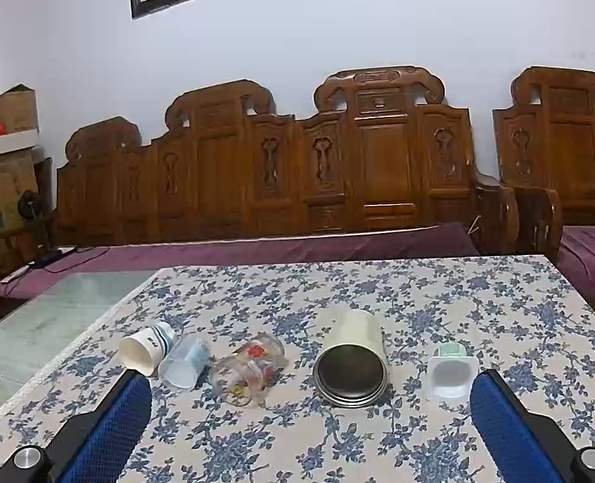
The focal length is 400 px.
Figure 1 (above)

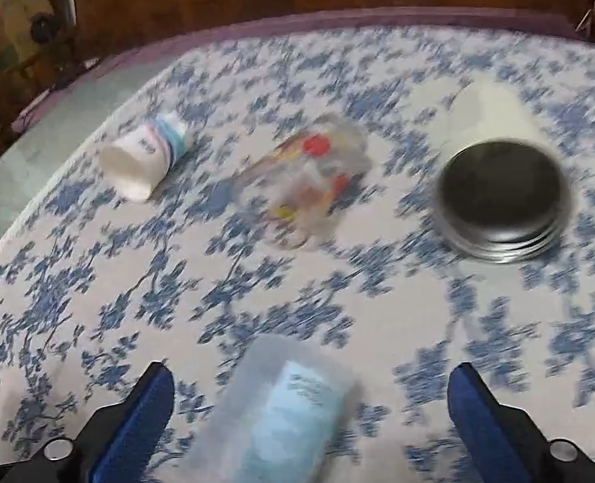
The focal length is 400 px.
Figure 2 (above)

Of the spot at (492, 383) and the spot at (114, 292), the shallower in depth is the spot at (492, 383).
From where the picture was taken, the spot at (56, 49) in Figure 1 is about 1.80m away.
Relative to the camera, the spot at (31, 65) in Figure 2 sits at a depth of 1.40m.
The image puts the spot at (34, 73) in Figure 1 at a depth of 1.88m.
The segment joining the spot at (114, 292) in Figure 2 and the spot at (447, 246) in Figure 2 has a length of 0.26m.
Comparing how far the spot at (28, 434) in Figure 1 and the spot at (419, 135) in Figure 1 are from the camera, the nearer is the spot at (28, 434) in Figure 1.
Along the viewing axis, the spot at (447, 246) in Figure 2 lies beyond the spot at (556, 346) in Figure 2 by 0.07m.
